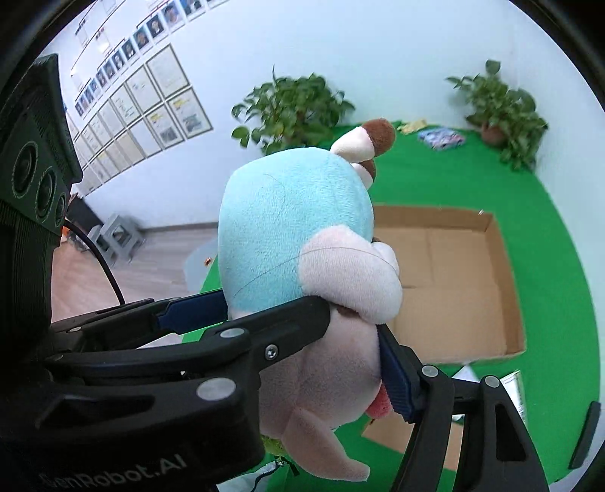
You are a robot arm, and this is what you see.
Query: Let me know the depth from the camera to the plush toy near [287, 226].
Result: 0.102 metres.
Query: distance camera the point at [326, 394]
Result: 0.089 metres.
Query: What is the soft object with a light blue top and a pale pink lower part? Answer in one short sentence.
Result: It is a plush toy.
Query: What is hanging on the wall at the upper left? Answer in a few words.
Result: Rows of framed documents and pictures
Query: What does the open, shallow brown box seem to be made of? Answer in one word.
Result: Cardboard
